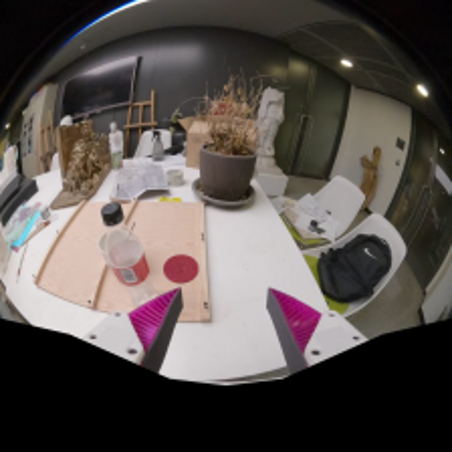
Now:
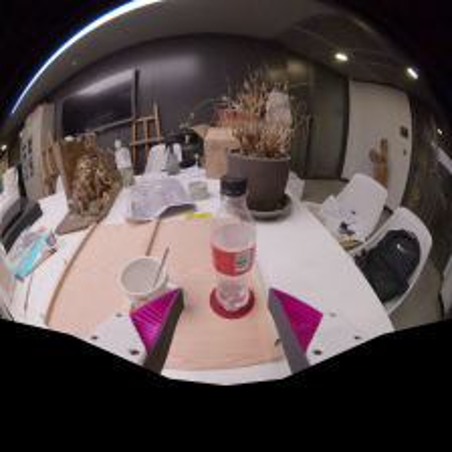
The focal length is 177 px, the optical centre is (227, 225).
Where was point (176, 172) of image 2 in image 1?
[161, 158]
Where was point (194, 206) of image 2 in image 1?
[168, 191]
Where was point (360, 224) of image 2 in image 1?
[333, 225]
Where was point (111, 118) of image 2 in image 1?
[110, 100]
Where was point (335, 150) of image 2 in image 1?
[326, 151]
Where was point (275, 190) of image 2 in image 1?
[238, 183]
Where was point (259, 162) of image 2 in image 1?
[223, 158]
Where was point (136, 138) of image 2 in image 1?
[130, 121]
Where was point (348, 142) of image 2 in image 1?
[340, 145]
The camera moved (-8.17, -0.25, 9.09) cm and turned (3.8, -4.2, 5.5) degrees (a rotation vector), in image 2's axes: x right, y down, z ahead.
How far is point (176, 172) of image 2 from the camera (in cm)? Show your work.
Match in image 1: (161, 158)
Lens distortion: too large to triangulate
Estimated depth ≈ 98.2 cm
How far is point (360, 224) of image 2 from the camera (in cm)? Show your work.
Match in image 1: (333, 225)
Lens distortion: too large to triangulate
Estimated depth ≈ 99.2 cm
